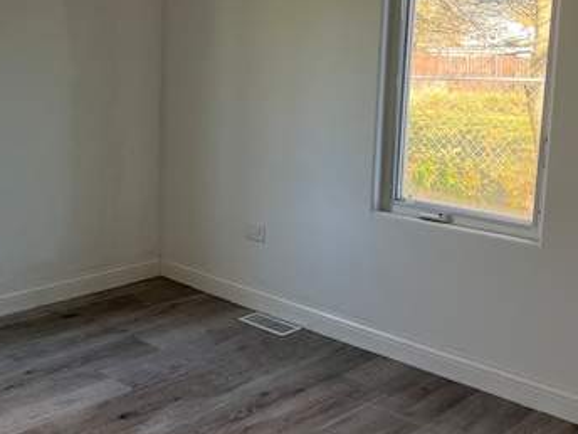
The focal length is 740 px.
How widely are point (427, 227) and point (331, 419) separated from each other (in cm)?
100

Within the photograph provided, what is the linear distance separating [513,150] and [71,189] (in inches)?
96.2

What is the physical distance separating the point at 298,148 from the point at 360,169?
0.42m

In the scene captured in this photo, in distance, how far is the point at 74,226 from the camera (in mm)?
4323

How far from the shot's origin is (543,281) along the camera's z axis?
3.23 meters

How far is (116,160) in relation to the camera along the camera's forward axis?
446cm

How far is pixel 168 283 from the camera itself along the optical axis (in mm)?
4747

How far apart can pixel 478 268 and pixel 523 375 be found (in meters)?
0.49

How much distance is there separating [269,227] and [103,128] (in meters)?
1.16

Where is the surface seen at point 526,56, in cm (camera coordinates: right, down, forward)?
(102, -70, 322)

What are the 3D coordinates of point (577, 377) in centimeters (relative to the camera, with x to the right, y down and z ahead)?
(118, 65, 321)

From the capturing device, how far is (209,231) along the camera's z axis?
180 inches

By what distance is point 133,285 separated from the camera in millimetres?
4675

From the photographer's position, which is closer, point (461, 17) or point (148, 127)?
point (461, 17)

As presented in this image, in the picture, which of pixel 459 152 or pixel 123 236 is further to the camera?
pixel 123 236

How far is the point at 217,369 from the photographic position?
140 inches

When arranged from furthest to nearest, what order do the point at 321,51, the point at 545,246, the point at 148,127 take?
the point at 148,127 > the point at 321,51 > the point at 545,246

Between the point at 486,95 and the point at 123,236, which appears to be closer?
the point at 486,95

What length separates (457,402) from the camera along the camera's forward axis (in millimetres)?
3358

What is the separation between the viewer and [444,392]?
3.45 metres

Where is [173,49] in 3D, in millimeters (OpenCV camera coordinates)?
(-717, -1042, 4513)

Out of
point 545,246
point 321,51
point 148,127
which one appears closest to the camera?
point 545,246

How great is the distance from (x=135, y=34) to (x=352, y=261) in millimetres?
1902
